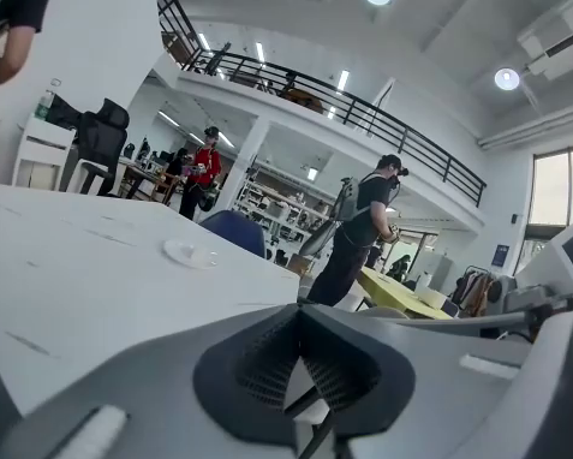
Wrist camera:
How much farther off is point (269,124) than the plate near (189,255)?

2.64 meters

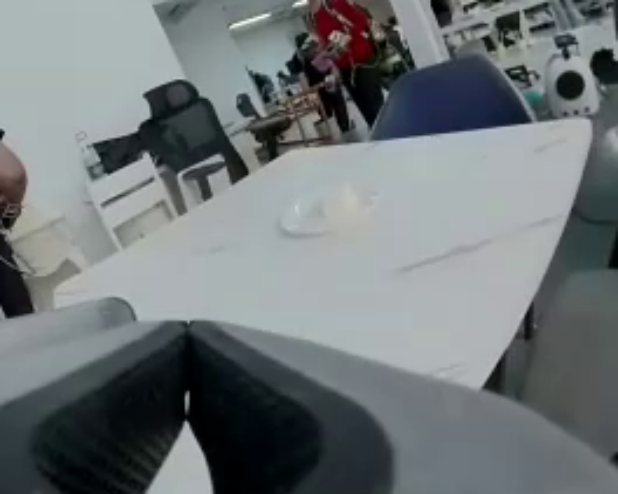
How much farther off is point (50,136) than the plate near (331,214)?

1.05 meters

